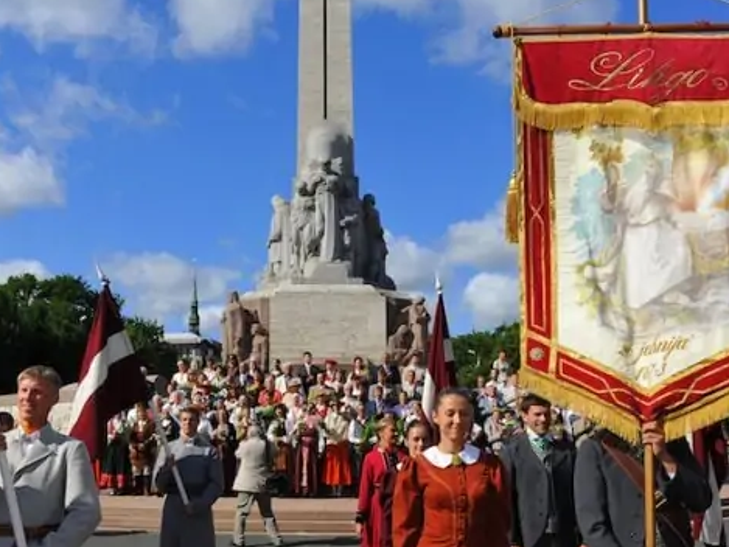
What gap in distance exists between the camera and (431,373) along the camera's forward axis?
10.5m

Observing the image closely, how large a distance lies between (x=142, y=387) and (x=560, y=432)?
3.36 m

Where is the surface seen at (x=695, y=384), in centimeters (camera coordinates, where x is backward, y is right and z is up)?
(-560, 162, -54)

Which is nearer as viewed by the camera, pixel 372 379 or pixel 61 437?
pixel 61 437

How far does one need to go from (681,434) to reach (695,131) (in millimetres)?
1542

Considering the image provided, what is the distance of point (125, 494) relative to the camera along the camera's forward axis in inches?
805

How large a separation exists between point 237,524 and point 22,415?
10.8 metres

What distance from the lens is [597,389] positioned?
5597 mm

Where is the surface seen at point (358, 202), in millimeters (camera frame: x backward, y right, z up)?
(-33744, -191, 2088)

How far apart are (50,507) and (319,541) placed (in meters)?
11.6

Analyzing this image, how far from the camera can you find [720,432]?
8.65 meters

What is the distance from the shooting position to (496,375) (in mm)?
26343

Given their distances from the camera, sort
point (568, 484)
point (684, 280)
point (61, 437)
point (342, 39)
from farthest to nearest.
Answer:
point (342, 39)
point (568, 484)
point (684, 280)
point (61, 437)

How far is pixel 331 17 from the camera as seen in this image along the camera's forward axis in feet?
114

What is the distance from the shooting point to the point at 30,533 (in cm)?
458

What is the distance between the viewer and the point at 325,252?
32.7m

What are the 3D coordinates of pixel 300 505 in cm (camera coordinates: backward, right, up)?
(-1810, -103, -374)

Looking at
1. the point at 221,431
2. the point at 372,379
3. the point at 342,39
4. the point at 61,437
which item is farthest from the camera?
the point at 342,39

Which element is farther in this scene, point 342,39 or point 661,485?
point 342,39

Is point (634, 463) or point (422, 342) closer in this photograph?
point (634, 463)

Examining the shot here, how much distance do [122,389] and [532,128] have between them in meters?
4.36

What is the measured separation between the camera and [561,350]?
5728 millimetres

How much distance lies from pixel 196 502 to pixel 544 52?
541 centimetres
